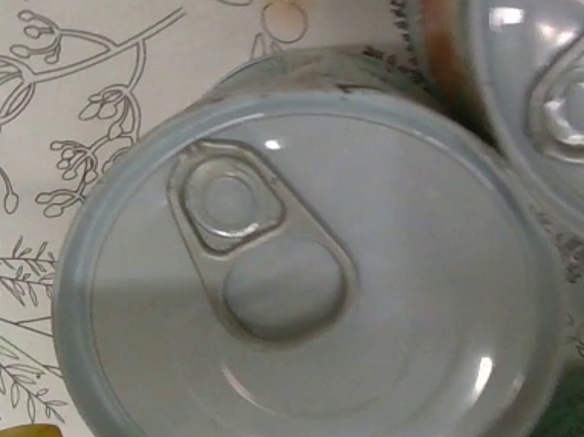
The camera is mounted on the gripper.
farther from camera: pixel 37,243 than the silvery pull-tab lid at pixel 301,321? True or false?
true

What's the depth of pixel 175,263 in this frame?
8.4 centimetres

Estimate, in the real 3D scene, the distance from pixel 508,286 to the silvery pull-tab lid at pixel 301,321.
3.0 centimetres

Which one is more in the foreground, pixel 196,81 or pixel 58,297?
pixel 58,297

Could you work out the distance between pixel 321,245 and pixel 37,243?
9.6 centimetres

Compute the depth of pixel 321,245 in camera coordinates.
8.2 centimetres

Compute the depth of pixel 508,286 in camera coordinates.
8.3 centimetres

